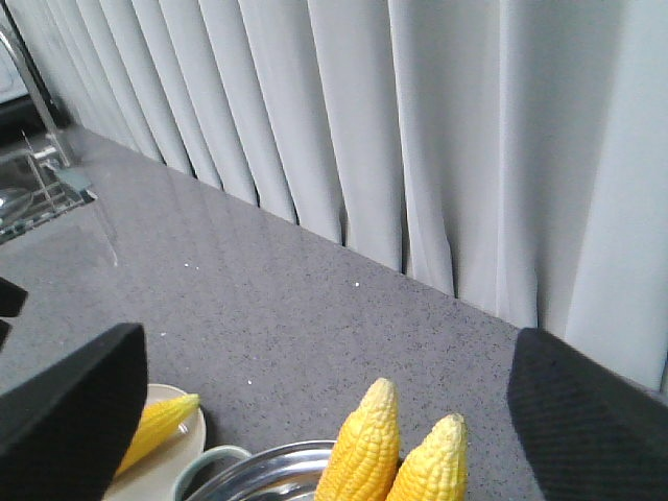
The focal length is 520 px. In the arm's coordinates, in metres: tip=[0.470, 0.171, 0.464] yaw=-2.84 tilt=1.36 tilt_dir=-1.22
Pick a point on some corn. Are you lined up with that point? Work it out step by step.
Corn: at (360, 472)
Going straight down, the gripper lands: below the image
Gap right in the image ~ -0.028 m
Gap up in the image ~ 0.109 m
Image right, in the arm's axes = (cos(yaw), sin(yaw)) = (cos(-2.84), sin(-2.84)) = (-0.955, -0.297)
Image up, in the arm's axes = (-sin(yaw), cos(yaw)) = (0.297, -0.955)
Move = gap right * image right + gap up * image up = -0.028 * (-0.955, -0.297) + 0.109 * (0.297, -0.955) = (0.059, -0.096) m
New position = tip + move = (0.470, 0.171) + (0.059, -0.096) = (0.529, 0.075) m
Distance to move = sqrt(0.059**2 + (-0.096)**2) = 0.113 m
Lined up (within 0.02 m)? 0.113 >= 0.02, so no
